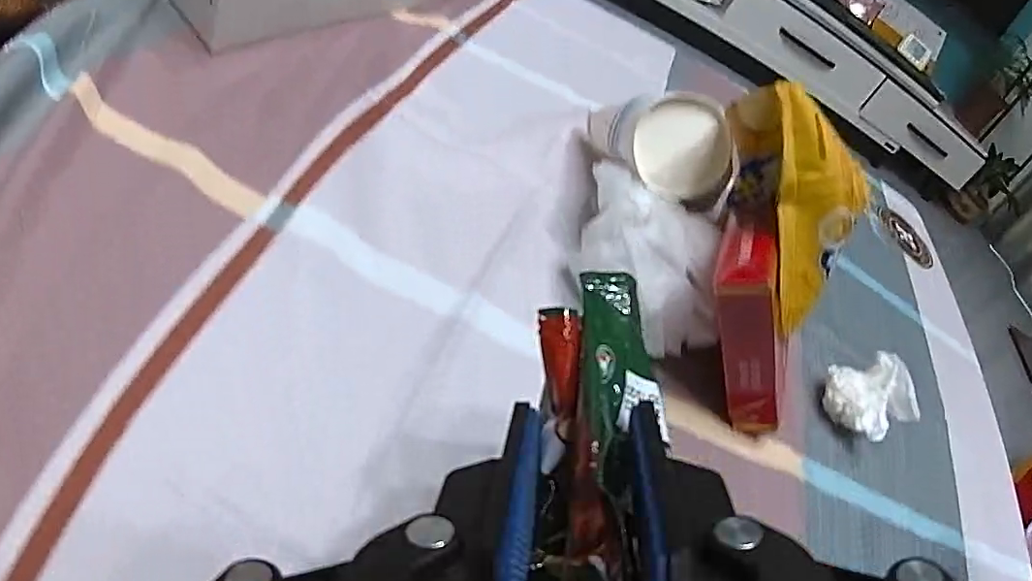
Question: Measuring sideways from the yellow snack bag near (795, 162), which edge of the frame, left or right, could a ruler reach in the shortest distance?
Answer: Right

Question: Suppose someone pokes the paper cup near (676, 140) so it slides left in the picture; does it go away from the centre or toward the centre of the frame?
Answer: Toward the centre

